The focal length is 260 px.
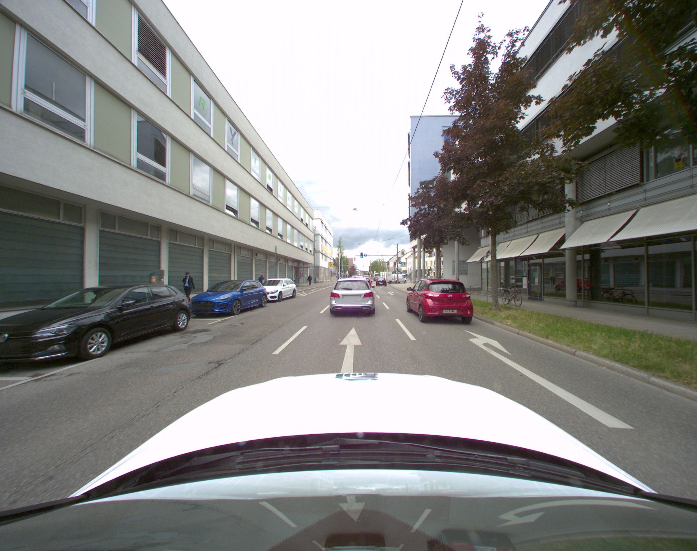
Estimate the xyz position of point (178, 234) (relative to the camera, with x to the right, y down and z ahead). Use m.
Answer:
(-9.24, -2.07, 13.76)

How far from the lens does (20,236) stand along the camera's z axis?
7.39m

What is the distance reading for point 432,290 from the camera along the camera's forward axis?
8284 mm

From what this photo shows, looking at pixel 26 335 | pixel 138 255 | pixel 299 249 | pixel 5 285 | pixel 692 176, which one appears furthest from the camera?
pixel 299 249

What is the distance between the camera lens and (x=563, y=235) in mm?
13672

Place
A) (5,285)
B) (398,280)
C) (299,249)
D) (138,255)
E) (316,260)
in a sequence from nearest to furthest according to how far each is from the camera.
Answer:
(5,285), (138,255), (299,249), (398,280), (316,260)

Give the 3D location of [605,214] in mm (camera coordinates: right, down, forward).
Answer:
(10688, -2497, 11051)

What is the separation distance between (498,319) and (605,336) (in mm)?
2844

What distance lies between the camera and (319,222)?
54005mm

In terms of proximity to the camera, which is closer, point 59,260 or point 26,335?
point 26,335

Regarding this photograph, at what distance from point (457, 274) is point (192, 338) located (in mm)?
25531

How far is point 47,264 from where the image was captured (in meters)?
8.01

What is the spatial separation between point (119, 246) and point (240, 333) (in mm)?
7526

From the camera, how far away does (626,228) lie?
961 centimetres

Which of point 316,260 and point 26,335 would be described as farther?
point 316,260

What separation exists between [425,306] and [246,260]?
1769 cm

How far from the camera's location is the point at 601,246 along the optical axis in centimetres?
1149

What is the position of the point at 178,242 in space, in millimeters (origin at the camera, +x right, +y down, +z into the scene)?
(-9267, -1662, 13806)

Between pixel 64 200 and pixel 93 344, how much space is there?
6592 millimetres

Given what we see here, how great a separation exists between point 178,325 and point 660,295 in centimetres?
2233

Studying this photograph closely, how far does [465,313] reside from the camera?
8052 millimetres

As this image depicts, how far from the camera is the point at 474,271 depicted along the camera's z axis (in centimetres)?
2909

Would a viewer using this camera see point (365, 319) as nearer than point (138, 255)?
Yes
